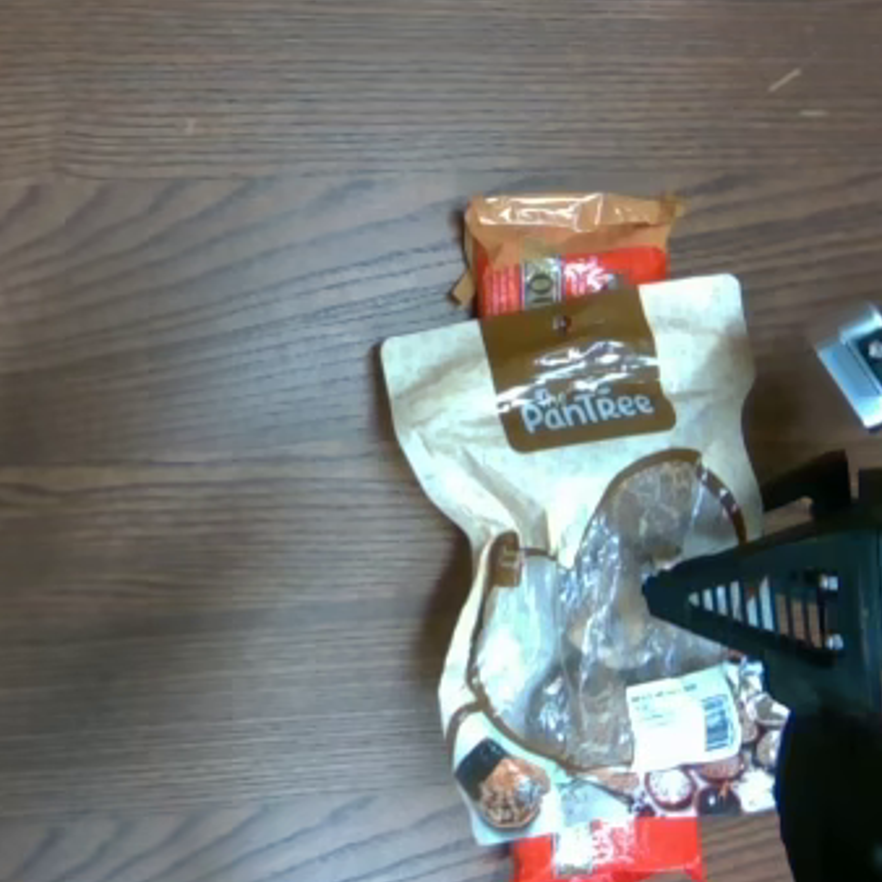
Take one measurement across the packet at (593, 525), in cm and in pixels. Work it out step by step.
Real size ≈ 23.0 cm
Edge pixels: (557, 305), (642, 815)
Apparent size = √((642 − 557)² + (815 − 305)²) = 517 px
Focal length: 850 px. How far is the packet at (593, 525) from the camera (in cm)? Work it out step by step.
Distance = focal length × real size ÷ apparent size = 850 × 23.0 ÷ 517 = 37.8 cm
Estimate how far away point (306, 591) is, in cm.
38.9
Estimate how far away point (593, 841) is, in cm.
37.6
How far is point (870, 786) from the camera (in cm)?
7.3
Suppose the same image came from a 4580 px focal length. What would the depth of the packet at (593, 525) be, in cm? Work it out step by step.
Distance = focal length × real size ÷ apparent size = 4580 × 23.0 ÷ 517 = 203.8 cm
